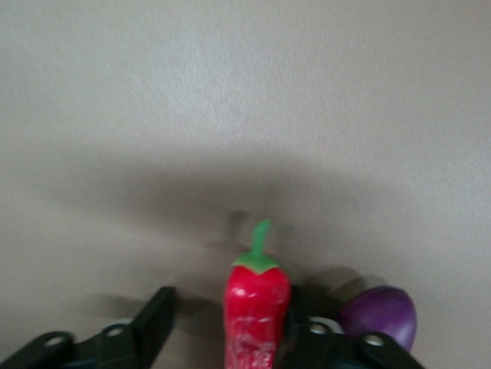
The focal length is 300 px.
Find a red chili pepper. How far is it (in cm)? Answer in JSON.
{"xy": [256, 312], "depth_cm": 12.4}
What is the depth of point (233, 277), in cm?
12.8
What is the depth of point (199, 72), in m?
0.133
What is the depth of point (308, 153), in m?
0.142
